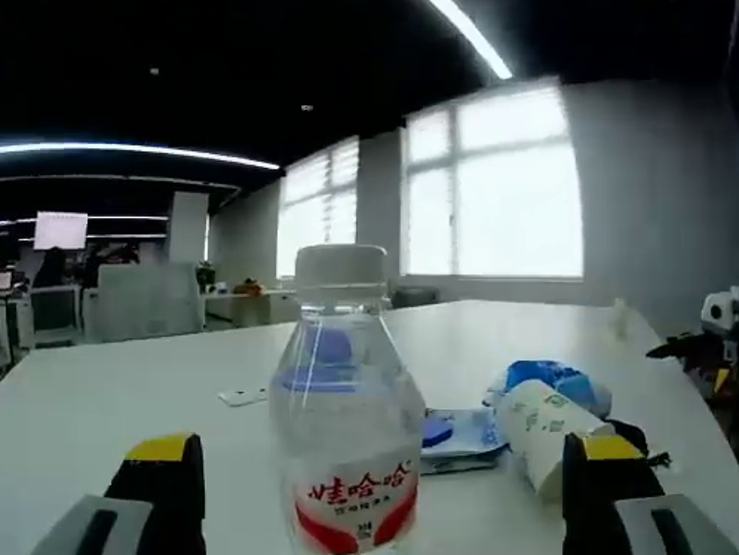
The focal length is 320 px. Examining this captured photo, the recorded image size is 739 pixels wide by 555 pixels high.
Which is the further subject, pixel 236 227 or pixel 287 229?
pixel 236 227

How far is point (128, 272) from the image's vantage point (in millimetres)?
1107

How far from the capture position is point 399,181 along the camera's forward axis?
314.9cm

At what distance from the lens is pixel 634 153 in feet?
4.828

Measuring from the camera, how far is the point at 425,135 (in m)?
2.923

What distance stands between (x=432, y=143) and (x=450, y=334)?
9.102 ft

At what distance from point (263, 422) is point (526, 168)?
2573mm

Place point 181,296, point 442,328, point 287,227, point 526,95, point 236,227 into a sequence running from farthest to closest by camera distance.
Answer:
point 236,227 → point 287,227 → point 526,95 → point 181,296 → point 442,328

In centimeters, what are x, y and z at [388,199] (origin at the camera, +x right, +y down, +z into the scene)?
(18.9, -82.6, 326.9)

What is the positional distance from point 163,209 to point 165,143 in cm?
216.4

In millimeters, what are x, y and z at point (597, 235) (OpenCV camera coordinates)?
(1562, -315, 1745)

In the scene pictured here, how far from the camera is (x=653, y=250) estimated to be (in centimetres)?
140.7

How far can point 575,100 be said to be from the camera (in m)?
1.758

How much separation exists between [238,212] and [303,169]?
1.935 metres

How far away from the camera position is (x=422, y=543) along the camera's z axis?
13.0cm

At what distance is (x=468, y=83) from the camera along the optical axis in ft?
8.220

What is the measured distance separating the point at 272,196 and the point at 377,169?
2251 millimetres

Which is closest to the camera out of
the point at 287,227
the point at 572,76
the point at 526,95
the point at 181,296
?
the point at 181,296

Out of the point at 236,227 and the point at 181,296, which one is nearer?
the point at 181,296

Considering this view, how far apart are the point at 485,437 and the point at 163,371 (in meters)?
0.657

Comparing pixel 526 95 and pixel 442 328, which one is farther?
pixel 526 95

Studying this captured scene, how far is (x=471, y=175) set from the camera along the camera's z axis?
258.6cm

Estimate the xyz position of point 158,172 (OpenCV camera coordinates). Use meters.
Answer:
(-3.195, -1.595, 3.760)
